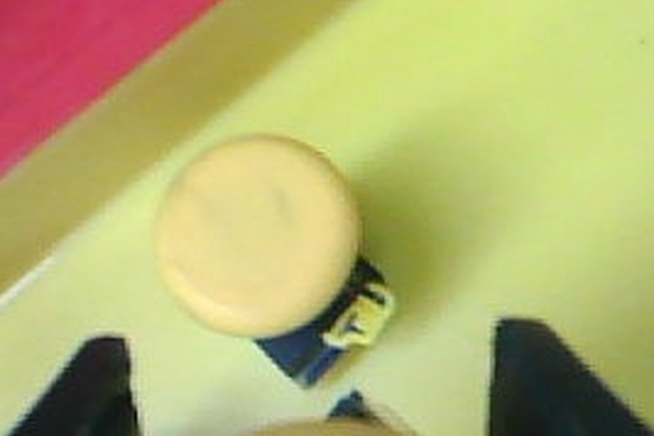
[request] What gripper opening do I need for the yellow mushroom-head push button at (258,219)? Give it in mm. Number only.
[reply] 36
[request] What's the range from the camera to the yellow mushroom-head push button at (258,219)? Give it in mm. Number only.
[reply] 218
